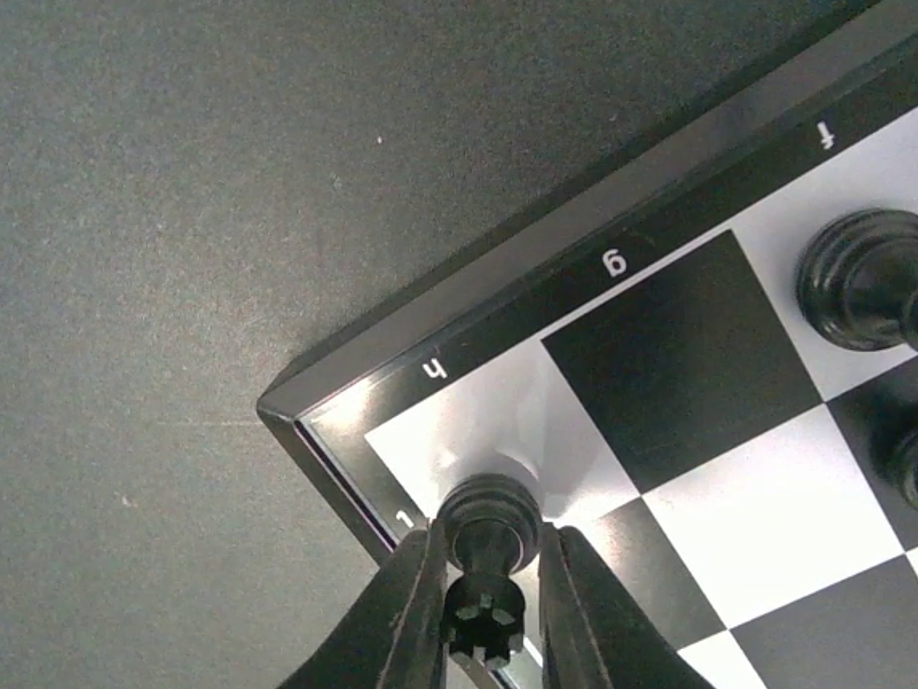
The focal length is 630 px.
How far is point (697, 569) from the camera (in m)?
0.105
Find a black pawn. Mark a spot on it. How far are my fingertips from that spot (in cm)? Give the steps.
Where the fingertips would meet: pixel (493, 559), depth ≈ 9.6 cm
Black pawn: pixel (883, 286), depth ≈ 7.8 cm
Ahead = object depth - fingertip depth = 7.8 - 9.6 = -1.8 cm
Right of the fingertips ≈ 4.8 cm
Down from the fingertips ≈ -4.0 cm
Straight-line distance = √(ahead² + right² + down²) = √((-1.8)² + 4.8² + (-4.0)²) = 6.5 cm
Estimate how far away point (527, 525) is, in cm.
9.7
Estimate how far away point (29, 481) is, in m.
0.127
